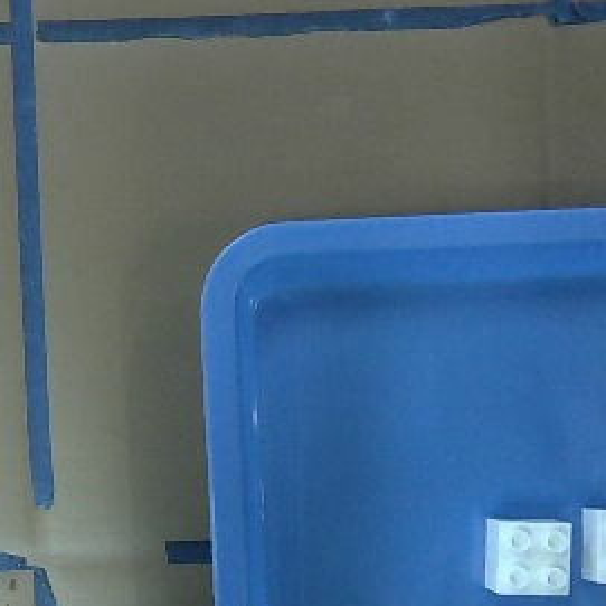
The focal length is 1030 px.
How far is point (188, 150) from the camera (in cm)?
47.4
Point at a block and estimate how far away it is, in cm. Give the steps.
Position in the image: (528, 548)
Edge pixels: (486, 556), (569, 556)
Apparent span = 569 - 486 = 83 px
True span ≈ 3.6 cm
Distance from the camera = focal length × true span / apparent span = 1030 × 3.6 / 83 = 44.7 cm
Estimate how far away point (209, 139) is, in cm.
47.4
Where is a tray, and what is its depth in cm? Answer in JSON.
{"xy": [419, 376], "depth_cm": 47.3}
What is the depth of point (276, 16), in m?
0.474
